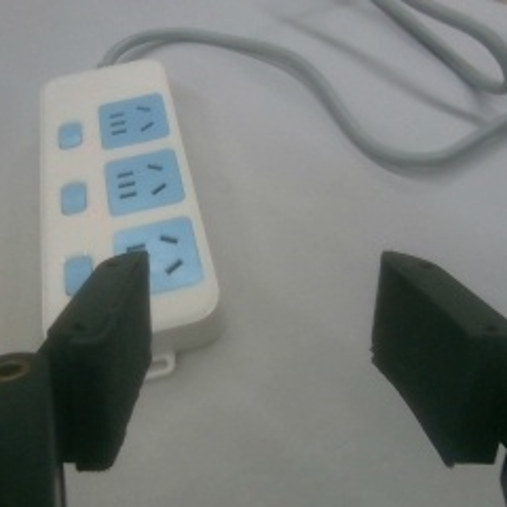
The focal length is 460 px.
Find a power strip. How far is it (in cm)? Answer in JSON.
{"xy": [119, 205], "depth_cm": 20.6}
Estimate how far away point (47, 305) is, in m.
0.183
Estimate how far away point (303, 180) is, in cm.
24.5
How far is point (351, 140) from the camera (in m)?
0.256
